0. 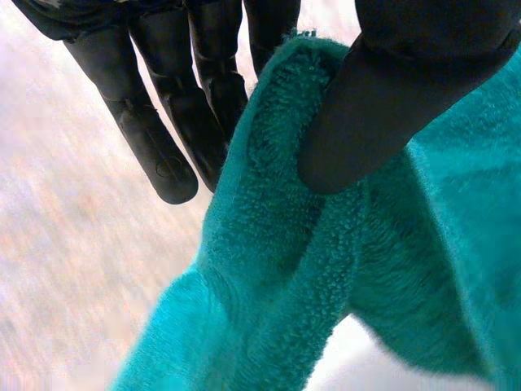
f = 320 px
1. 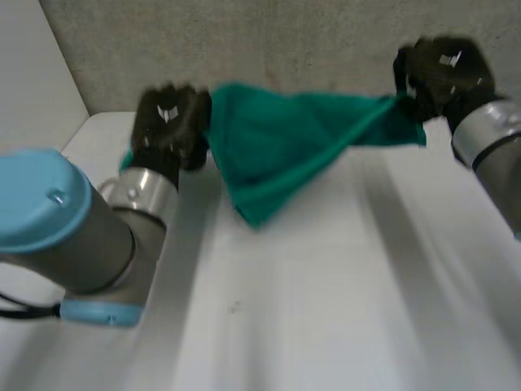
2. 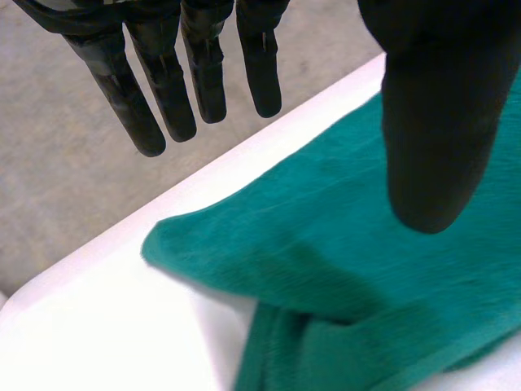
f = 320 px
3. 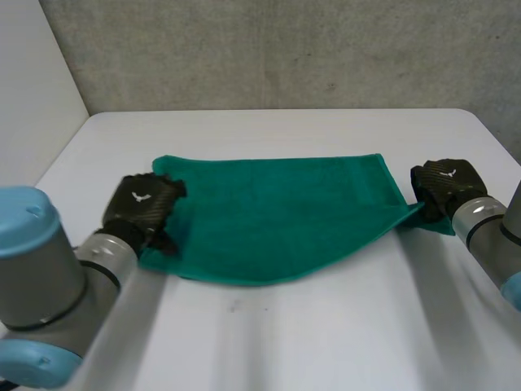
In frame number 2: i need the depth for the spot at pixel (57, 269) 23.4 inches.
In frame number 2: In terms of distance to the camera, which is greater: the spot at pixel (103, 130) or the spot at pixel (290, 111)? The spot at pixel (290, 111).
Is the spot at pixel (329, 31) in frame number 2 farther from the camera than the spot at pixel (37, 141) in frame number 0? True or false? True.
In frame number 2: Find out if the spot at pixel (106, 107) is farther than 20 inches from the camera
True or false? True.
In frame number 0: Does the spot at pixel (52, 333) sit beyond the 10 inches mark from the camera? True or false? True.
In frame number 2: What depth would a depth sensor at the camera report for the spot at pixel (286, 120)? 28.1 inches.
